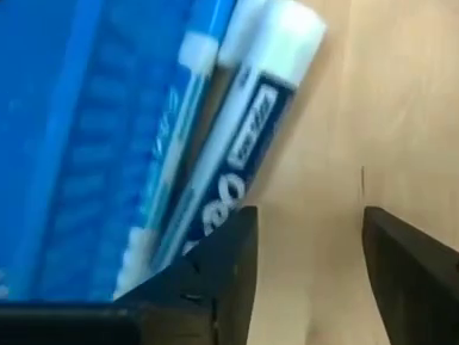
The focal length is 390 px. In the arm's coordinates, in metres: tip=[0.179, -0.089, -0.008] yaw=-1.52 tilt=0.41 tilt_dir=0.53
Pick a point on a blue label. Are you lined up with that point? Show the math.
Blue label: pixel (246, 149)
Spot straight below the gripper: (315, 223)
Error right in the picture ≈ -0.017 m
Error up in the picture ≈ 0.022 m
Picture right, in the arm's axes = (cos(yaw), sin(yaw)) = (cos(-1.52), sin(-1.52)) = (0.051, -0.999)
Picture up, in the arm's axes = (-sin(yaw), cos(yaw)) = (0.999, 0.051)
Move = error right × picture right + error up × picture up = -0.017 × (0.051, -0.999) + 0.022 × (0.999, 0.051) = (0.021, 0.018) m
Goal = tip + move = (0.179, -0.089) + (0.021, 0.018) = (0.200, -0.071) m
Distance to move = √(0.021² + 0.018²) = 0.028 m
Lined up (within 0.02 m)? 0.028 ≥ 0.02, so no
